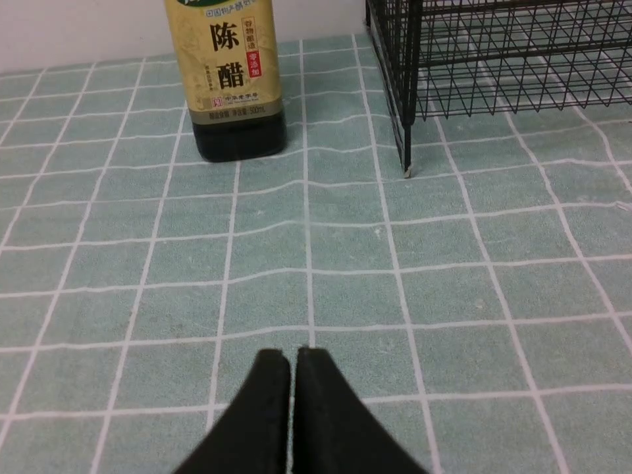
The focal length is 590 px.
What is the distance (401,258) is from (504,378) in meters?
0.085

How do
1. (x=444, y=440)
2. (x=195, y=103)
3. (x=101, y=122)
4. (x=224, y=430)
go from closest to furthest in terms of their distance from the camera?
(x=224, y=430)
(x=444, y=440)
(x=195, y=103)
(x=101, y=122)

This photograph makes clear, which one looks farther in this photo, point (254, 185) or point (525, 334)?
point (254, 185)

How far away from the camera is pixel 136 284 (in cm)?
31.6

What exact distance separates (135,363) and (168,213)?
11.6 centimetres

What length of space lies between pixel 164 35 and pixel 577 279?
41.5 centimetres

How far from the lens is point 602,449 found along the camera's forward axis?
23.6 centimetres

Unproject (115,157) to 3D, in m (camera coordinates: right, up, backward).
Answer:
(-0.143, 0.057, -0.419)

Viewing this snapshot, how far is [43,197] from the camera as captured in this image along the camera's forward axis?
0.386m

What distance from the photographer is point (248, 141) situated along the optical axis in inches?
15.48

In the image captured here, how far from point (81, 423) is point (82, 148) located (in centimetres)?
24.3

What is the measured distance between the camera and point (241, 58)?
0.353 m

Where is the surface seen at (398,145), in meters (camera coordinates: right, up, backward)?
(0.055, 0.061, -0.401)

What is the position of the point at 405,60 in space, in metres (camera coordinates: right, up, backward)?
(0.052, 0.103, -0.352)

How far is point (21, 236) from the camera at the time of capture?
0.355m

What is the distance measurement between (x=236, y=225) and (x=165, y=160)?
9.6 cm

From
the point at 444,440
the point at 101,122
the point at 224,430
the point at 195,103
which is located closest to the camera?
the point at 224,430

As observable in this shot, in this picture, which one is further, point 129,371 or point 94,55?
point 94,55

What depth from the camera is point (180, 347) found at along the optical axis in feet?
0.920

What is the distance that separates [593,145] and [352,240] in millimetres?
178

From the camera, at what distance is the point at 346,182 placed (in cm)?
37.7

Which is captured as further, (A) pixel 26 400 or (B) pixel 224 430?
(A) pixel 26 400

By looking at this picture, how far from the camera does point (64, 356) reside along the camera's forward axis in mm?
280
